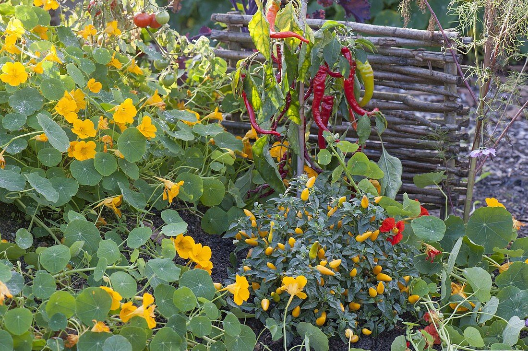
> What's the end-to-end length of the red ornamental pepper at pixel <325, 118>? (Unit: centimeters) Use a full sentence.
Tip to tip, the red ornamental pepper at pixel <325, 118> measures about 10.0 cm.
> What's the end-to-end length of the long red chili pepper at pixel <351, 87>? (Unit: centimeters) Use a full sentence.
Tip to tip, the long red chili pepper at pixel <351, 87> measures about 13.1 cm.
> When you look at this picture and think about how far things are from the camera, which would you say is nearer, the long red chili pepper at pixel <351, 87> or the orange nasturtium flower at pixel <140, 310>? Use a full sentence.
Of the long red chili pepper at pixel <351, 87> and the orange nasturtium flower at pixel <140, 310>, the lower depth value goes to the orange nasturtium flower.
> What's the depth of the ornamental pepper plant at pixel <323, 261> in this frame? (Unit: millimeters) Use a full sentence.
The ornamental pepper plant at pixel <323, 261> has a depth from the camera of 1243 mm.
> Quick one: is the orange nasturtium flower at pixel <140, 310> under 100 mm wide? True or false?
true
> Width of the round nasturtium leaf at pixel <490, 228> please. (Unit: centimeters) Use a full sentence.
To fit around the round nasturtium leaf at pixel <490, 228>, the fingers should spread 8.0 cm.
